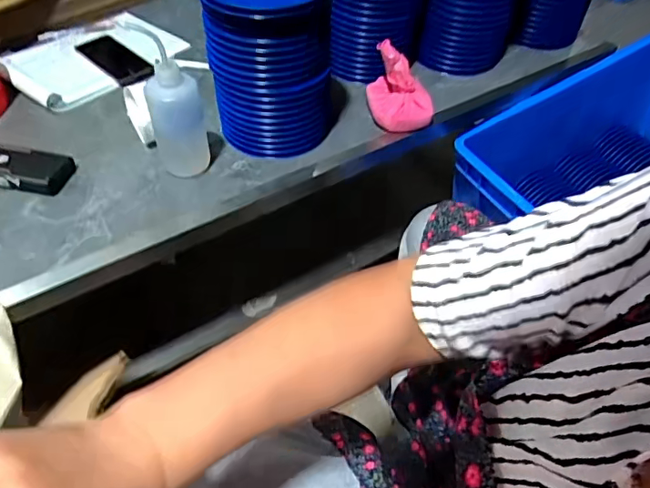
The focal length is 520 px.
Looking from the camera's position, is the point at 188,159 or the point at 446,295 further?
the point at 188,159

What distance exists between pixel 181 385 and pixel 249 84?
0.532m

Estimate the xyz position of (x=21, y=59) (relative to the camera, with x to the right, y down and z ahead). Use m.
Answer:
(-0.537, -0.326, 0.920)

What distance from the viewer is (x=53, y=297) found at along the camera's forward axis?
0.641 m

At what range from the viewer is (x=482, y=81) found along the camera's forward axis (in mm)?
936

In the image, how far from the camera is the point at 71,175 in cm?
75.1

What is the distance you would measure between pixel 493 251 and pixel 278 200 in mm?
477

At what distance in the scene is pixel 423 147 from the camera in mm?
871

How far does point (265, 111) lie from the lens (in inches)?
30.67

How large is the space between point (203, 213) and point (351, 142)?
10.23 inches

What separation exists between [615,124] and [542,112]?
190 mm

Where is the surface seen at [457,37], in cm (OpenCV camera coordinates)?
(23.2, -36.1, 91.0)

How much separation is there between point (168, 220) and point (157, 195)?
2.22 inches

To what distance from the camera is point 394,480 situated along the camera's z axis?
19.17 inches

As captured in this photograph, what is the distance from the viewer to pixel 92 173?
763 millimetres

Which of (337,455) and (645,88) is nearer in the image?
(337,455)

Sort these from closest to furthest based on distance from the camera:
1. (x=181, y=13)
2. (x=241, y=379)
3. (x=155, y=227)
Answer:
(x=241, y=379) → (x=155, y=227) → (x=181, y=13)

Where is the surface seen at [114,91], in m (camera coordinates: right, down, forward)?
(-0.359, -0.260, 0.886)

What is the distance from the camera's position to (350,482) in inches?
19.55

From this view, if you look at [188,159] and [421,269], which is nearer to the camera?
[421,269]

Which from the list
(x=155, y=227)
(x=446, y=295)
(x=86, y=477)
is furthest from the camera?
(x=155, y=227)

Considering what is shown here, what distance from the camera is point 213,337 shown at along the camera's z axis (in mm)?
956

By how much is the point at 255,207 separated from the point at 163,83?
202 millimetres
